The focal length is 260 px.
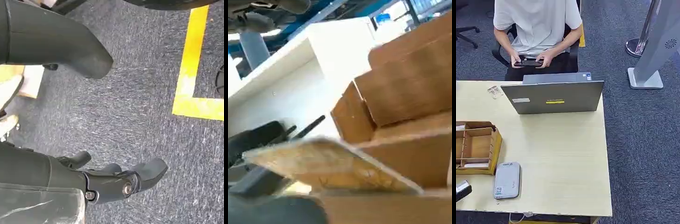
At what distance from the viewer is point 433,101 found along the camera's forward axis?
20.2 centimetres

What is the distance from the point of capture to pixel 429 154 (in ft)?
0.38

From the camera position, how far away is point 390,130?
22.2 cm

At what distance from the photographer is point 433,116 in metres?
0.20

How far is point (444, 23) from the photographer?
0.678 ft

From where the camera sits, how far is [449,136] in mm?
107

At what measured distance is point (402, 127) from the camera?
0.21 metres

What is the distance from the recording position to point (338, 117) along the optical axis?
209 millimetres

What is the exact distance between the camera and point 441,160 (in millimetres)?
113
